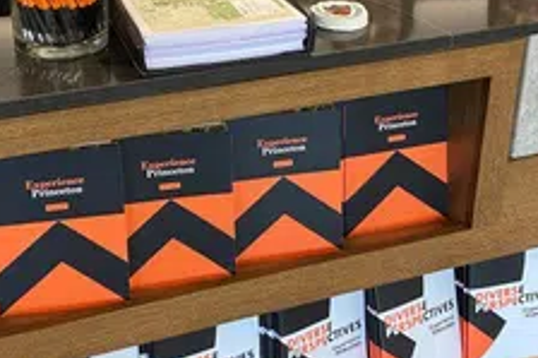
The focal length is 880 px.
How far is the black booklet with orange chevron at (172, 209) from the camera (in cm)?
118.2
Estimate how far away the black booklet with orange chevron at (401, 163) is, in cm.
131.1
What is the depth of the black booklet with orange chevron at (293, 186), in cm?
124.7
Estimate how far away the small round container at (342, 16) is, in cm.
117.4
